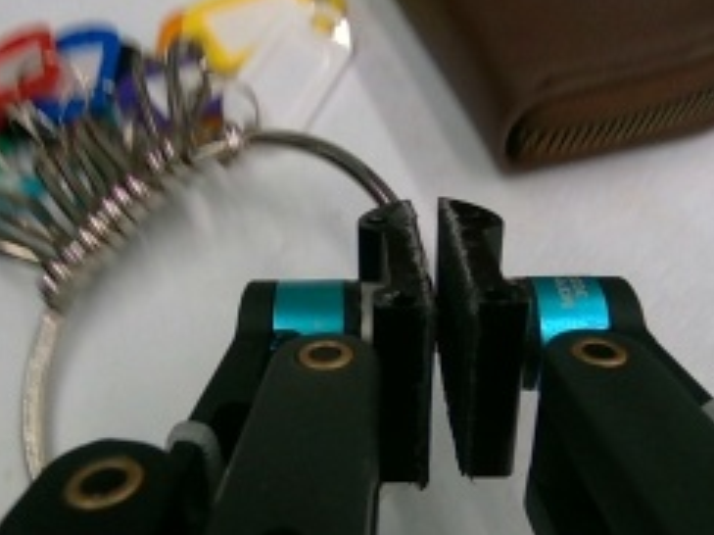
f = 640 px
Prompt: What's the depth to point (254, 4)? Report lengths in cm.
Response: roughly 19.1 centimetres

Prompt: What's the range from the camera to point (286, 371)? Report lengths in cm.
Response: roughly 7.3 centimetres

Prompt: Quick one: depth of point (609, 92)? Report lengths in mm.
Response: roughly 128 millimetres

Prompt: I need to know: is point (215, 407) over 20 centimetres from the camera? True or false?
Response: false

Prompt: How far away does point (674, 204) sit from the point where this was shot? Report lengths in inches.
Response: roughly 5.4 inches

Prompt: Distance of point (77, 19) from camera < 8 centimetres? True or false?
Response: false

